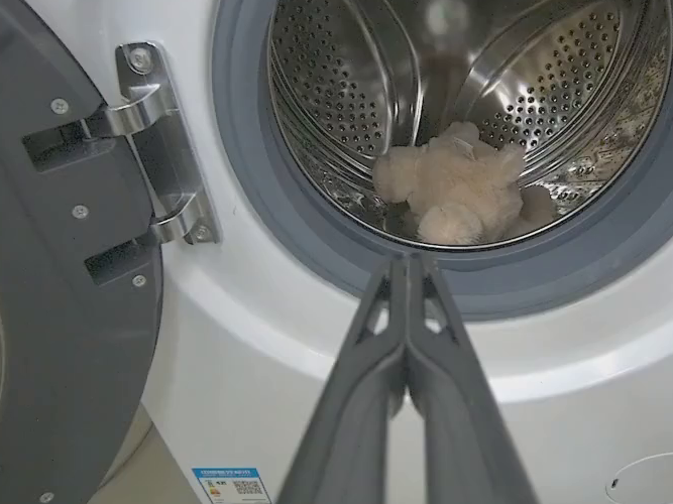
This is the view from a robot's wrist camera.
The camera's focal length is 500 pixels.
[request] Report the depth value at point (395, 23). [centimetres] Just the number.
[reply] 64.1
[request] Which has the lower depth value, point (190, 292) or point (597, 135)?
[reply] point (190, 292)
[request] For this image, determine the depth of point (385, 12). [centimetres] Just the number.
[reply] 63.6
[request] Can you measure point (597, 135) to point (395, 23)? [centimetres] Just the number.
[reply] 31.5
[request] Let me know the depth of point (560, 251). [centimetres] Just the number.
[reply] 39.9
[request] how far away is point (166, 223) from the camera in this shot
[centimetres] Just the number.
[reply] 34.3
